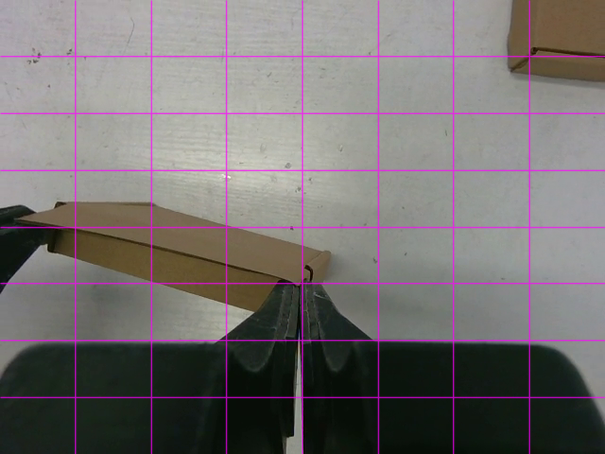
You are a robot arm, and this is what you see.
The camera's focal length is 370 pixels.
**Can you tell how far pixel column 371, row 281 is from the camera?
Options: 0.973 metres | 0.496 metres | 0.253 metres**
0.253 metres

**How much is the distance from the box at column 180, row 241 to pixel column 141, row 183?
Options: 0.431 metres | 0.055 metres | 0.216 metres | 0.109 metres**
0.109 metres

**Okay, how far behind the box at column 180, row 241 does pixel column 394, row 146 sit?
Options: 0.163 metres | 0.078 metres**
0.078 metres

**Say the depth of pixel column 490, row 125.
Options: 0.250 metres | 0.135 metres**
0.250 metres

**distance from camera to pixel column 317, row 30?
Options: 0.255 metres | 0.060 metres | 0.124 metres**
0.255 metres

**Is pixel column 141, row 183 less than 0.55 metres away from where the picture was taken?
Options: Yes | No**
Yes

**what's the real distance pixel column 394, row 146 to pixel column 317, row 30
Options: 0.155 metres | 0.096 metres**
0.096 metres

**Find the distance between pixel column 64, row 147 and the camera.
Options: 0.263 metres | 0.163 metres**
0.263 metres

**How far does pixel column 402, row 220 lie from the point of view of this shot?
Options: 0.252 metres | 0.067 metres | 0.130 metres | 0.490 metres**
0.252 metres

